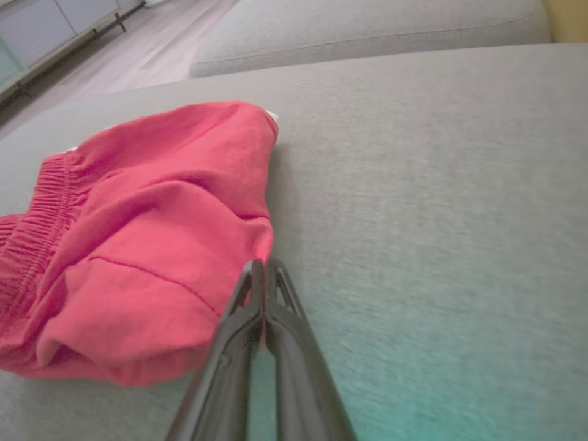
Operator: How far from the point at column 452, row 64 is the point at column 92, row 147, in mm? Roughly is fine.
Robot: about 271 mm
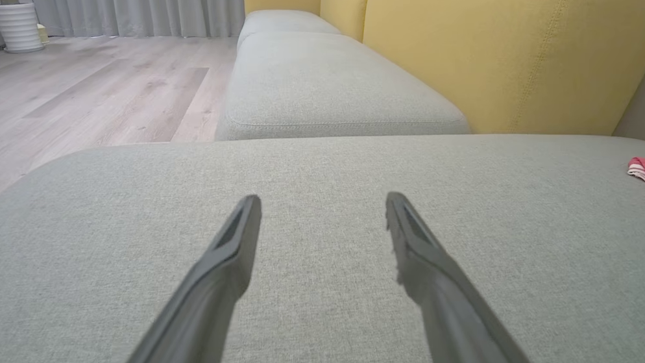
Operator: How far from the point at column 465, row 102 is the point at column 58, row 151, in mm? Roughly is fine.
Robot: about 1382 mm
